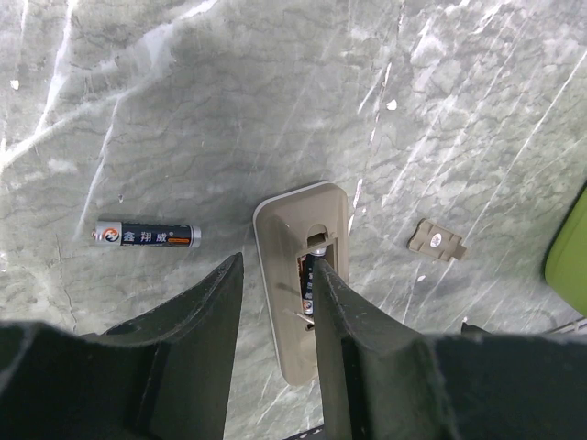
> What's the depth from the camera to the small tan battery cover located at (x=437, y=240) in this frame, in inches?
~10.3 in
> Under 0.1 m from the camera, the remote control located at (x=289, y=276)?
no
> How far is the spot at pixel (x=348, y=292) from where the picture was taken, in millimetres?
~103 mm
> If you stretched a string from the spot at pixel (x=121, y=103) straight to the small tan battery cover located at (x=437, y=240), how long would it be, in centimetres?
~22.2 cm
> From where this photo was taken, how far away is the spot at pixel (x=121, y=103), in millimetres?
~132 mm
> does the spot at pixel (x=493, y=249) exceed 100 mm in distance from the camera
yes
